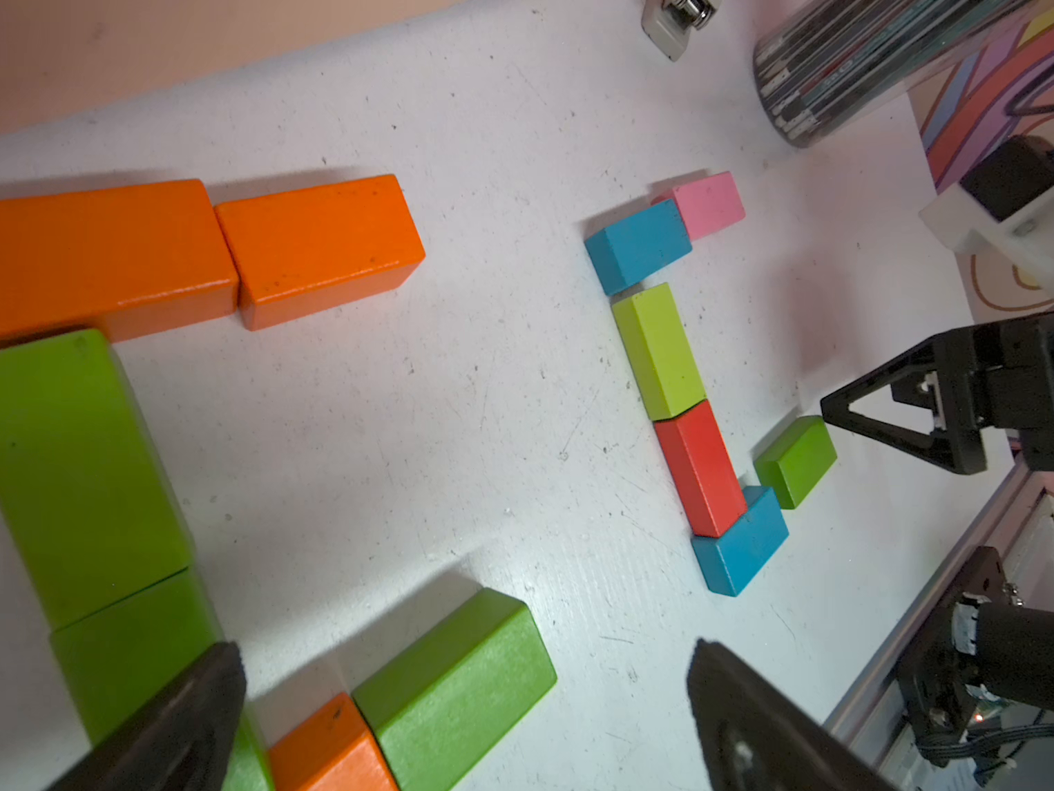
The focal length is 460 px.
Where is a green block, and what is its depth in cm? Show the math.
Position in the image: (456, 689)
Edge pixels: (385, 756), (539, 634)
Size in pixels = √((539 - 385)² + (756 - 634)²) = 196 px
Physical size ≈ 5.8 cm
Depth = focal length × physical size / size in pixels = 460 × 5.8 / 196 = 13.6 cm
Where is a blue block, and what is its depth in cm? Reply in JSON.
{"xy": [733, 557], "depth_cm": 23.3}
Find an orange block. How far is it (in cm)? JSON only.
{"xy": [116, 260], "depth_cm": 11.5}
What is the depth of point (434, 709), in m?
0.137
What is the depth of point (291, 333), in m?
0.159
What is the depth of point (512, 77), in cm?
22.2
